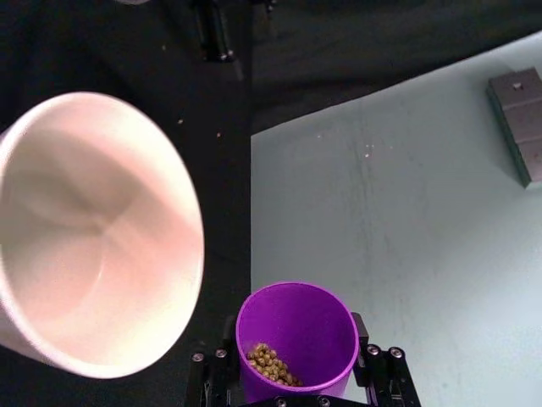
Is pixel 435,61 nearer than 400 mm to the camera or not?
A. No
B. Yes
A.
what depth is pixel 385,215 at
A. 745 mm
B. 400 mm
A.
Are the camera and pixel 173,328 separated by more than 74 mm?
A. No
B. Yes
B.
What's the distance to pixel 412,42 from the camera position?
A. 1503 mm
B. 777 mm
B.
